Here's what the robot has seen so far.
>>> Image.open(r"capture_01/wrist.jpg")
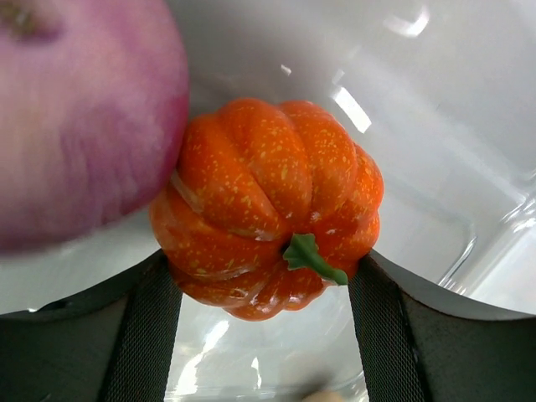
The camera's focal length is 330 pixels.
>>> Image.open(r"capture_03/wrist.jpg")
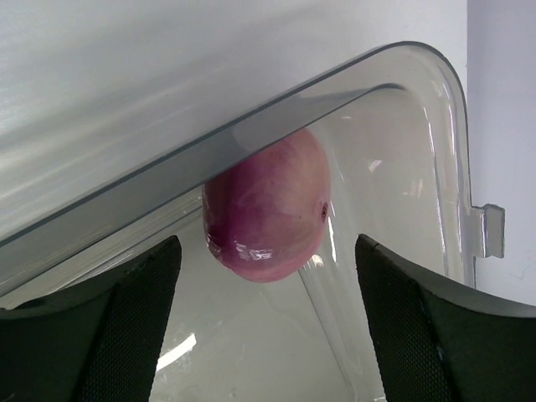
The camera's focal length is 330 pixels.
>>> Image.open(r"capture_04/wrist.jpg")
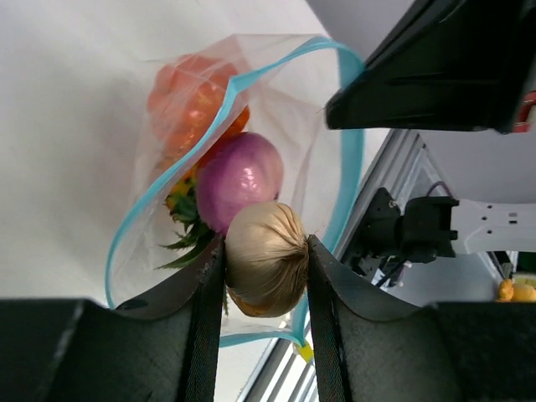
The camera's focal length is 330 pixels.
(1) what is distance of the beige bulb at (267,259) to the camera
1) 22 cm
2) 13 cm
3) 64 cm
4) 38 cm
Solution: 2)
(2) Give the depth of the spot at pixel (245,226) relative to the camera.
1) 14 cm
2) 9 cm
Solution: 1)
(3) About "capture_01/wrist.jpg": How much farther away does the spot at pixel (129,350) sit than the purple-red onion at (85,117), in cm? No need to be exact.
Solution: 2 cm
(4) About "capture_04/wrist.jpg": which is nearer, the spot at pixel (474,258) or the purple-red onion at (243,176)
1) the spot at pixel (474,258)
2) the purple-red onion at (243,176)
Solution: 2)
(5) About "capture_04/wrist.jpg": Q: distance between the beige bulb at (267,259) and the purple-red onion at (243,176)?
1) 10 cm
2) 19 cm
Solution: 1)
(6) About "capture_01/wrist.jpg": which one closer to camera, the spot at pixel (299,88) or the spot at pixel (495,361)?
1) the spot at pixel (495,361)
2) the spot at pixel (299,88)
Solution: 1)
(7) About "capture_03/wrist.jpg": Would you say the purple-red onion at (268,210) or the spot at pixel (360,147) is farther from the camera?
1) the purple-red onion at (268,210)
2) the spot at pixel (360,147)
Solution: 2)
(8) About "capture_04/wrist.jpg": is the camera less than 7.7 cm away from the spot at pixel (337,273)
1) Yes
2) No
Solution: 2)
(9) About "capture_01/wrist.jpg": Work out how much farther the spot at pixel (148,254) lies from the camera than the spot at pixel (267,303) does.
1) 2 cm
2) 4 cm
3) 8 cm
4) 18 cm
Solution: 2)
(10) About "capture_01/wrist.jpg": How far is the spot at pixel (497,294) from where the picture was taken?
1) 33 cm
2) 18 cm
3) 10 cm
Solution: 1)
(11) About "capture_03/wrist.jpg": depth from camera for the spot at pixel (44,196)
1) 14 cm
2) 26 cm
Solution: 1)
